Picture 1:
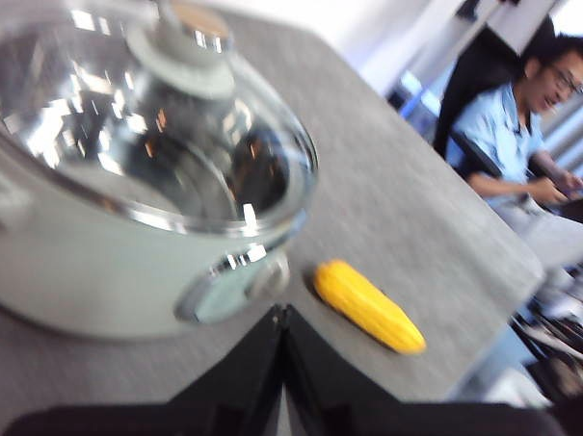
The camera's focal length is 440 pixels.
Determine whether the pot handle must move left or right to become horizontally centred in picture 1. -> Right.
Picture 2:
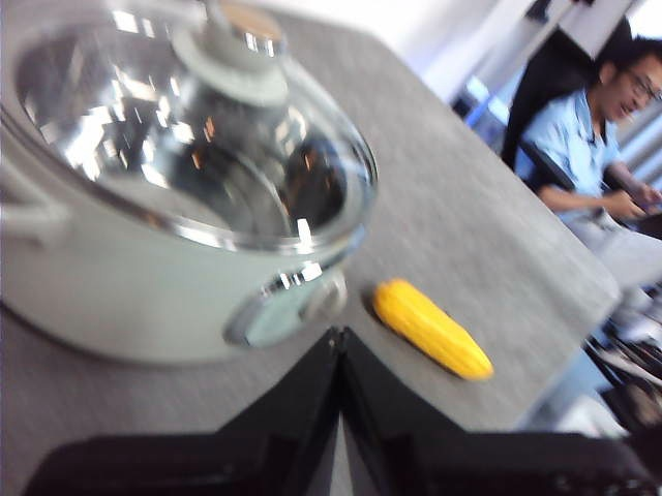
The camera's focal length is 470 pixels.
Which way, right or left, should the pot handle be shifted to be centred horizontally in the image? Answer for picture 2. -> Right.
